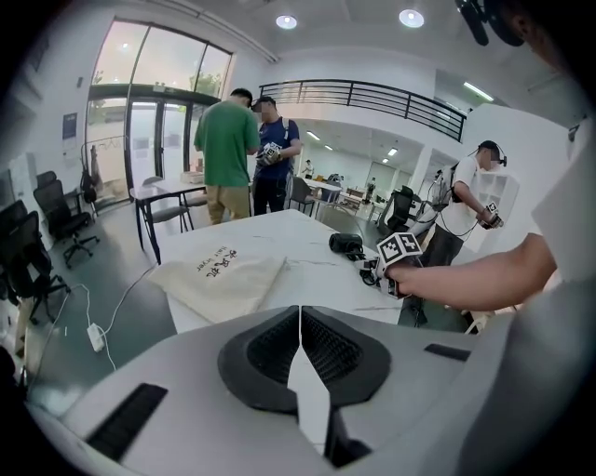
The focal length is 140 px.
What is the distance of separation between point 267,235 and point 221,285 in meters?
0.30

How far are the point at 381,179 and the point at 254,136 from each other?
5.38 m

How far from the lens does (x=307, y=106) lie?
10.853 ft

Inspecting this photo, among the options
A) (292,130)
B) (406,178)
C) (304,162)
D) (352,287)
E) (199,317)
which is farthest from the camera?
(304,162)

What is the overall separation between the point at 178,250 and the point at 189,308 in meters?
0.24

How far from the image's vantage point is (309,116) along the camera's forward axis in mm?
3398

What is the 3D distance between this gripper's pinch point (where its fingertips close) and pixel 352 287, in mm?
333

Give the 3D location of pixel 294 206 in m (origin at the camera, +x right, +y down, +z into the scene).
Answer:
(-0.085, -0.621, 2.865)

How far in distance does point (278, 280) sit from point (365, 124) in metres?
4.36

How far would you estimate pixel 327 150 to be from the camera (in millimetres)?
5223

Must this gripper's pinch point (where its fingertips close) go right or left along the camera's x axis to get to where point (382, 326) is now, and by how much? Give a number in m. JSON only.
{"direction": "right", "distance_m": 0.039}

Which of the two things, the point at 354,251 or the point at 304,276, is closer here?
the point at 304,276

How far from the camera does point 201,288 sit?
0.26 meters

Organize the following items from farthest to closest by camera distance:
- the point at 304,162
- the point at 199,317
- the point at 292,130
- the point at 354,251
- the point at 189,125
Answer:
the point at 304,162 → the point at 189,125 → the point at 292,130 → the point at 354,251 → the point at 199,317

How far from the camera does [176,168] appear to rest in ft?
9.51

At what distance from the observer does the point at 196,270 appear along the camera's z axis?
0.28 meters

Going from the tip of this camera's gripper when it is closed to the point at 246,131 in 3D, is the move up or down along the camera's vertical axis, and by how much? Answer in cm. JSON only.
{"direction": "up", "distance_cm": 82.5}

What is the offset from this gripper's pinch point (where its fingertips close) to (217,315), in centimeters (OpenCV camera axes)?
(-15.8, 9.3, 10.8)

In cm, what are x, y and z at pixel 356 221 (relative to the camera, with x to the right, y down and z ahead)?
(149.1, -39.0, 349.0)

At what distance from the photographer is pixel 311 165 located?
5.70 m

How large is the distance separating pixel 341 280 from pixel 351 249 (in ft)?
0.47

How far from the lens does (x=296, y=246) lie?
0.52 m

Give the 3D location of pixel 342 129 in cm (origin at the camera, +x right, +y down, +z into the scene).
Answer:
(134.6, -333.6, 364.0)

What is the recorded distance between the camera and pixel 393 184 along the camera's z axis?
4.58 metres

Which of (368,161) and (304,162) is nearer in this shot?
(368,161)

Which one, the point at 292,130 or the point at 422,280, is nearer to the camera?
the point at 422,280

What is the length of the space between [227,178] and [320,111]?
4.07 meters
